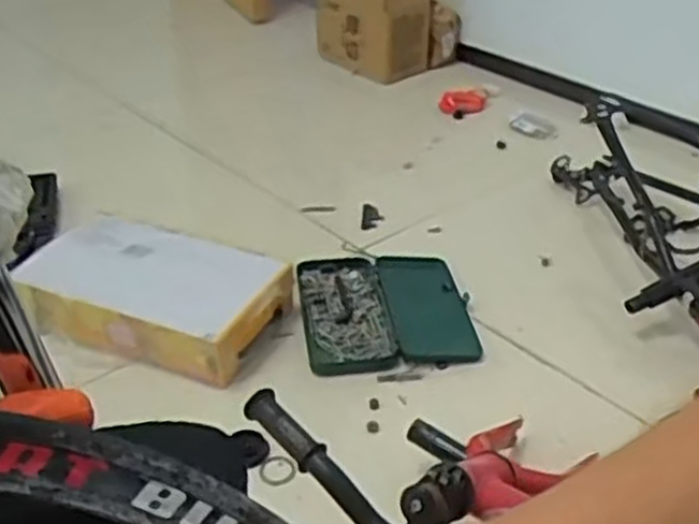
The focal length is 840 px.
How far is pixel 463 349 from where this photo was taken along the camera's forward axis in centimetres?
118.3

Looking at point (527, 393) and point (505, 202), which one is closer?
point (527, 393)

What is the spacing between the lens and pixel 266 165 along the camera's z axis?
1.946 metres

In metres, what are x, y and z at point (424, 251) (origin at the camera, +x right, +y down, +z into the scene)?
(0.127, -0.017, 1.414)

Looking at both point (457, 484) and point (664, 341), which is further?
point (664, 341)

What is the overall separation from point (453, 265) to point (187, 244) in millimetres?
430

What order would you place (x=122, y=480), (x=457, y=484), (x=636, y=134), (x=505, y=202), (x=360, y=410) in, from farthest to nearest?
(x=636, y=134) > (x=505, y=202) > (x=360, y=410) > (x=457, y=484) > (x=122, y=480)

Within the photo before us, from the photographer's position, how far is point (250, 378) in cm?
111.1

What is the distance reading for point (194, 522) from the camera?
359 millimetres

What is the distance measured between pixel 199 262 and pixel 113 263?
0.406ft

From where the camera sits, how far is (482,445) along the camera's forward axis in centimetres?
91.6

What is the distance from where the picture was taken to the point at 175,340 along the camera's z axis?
3.623 ft

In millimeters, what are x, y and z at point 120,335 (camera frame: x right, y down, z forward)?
(-305, 98, 1131)

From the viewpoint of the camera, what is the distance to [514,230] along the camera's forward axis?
4.931 feet

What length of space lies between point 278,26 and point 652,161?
104.2cm

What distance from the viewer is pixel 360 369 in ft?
3.771

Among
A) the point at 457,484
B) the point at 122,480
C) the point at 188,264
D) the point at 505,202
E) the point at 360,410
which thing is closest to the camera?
the point at 122,480

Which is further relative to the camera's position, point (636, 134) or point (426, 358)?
point (636, 134)

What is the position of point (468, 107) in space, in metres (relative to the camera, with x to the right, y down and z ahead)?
(0.269, -0.347, 1.871)

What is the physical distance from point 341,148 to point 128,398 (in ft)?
3.508

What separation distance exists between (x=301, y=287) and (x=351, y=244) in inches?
6.72

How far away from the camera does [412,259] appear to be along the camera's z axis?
1.369 m

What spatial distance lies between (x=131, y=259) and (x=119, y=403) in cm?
24.1
